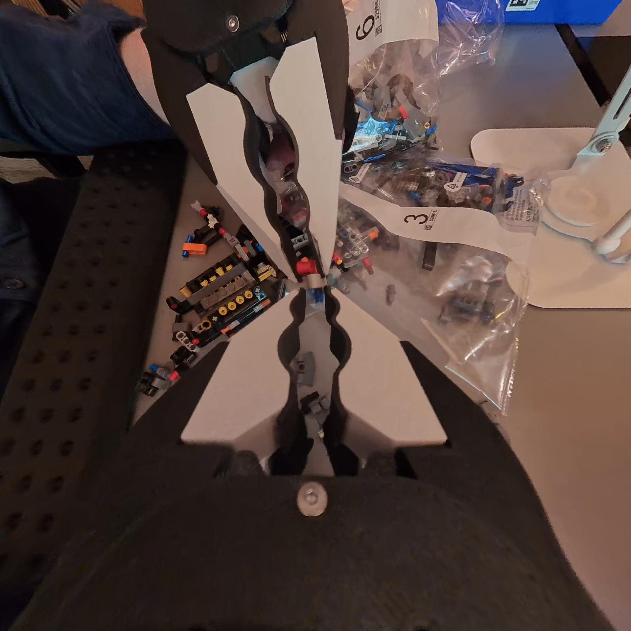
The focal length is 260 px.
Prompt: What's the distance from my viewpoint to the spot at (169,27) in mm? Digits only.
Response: 117

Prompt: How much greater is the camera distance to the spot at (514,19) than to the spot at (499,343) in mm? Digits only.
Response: 211

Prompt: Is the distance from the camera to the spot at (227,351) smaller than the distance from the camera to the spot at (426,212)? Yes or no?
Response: Yes

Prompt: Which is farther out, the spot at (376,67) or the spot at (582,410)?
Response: spot at (376,67)

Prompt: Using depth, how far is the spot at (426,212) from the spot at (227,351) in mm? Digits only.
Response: 224

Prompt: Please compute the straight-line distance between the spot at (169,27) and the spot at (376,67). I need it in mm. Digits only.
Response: 212

